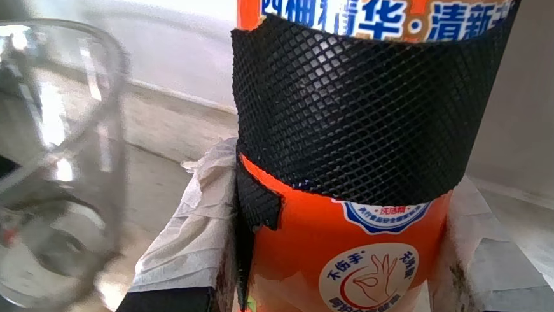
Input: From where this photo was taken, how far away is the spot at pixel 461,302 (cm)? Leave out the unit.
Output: 8.9
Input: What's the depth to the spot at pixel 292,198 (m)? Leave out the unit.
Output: 0.090
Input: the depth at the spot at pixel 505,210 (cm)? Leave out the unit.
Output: 15.9
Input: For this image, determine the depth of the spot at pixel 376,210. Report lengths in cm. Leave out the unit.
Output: 8.5
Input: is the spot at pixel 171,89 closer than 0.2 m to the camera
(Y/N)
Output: N
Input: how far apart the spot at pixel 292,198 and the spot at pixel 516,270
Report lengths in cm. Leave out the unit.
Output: 5.2
